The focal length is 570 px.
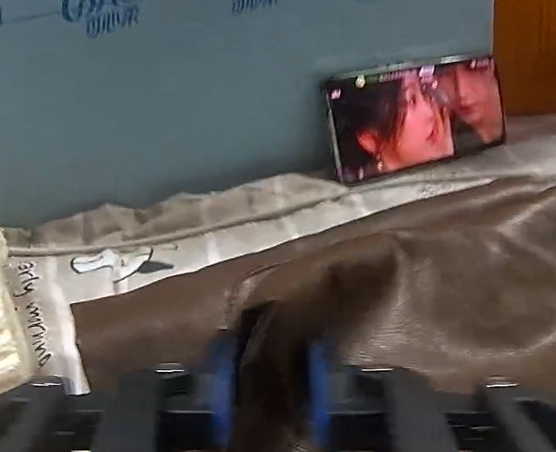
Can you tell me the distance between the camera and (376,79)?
37.3 centimetres

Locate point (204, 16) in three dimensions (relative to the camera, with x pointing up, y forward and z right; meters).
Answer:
(0.121, 0.313, -0.043)

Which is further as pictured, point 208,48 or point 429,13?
point 429,13

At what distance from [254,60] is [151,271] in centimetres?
14.7

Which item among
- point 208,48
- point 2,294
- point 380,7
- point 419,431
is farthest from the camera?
point 380,7

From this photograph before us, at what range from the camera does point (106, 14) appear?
0.948ft

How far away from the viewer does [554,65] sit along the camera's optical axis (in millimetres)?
480

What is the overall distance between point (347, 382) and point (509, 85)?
459mm

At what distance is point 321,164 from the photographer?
0.386 m

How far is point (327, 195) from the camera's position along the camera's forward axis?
35.2cm

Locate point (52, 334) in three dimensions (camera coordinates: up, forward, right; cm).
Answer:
(-4.8, 23.1, -9.8)

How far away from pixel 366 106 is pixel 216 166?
0.108 metres

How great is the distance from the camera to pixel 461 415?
86mm

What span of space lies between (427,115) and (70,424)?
35.2 centimetres

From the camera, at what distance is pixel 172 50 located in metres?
0.314

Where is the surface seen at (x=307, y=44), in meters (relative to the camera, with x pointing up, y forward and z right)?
(0.115, 0.349, 0.019)

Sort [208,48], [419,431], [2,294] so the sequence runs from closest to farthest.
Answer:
[419,431] → [2,294] → [208,48]

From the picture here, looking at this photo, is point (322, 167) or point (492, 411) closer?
point (492, 411)

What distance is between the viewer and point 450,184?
0.365m

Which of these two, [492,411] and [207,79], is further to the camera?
[207,79]

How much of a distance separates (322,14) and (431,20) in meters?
0.093

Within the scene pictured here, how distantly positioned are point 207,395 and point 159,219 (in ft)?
0.776

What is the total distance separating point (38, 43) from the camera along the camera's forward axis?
0.913 ft
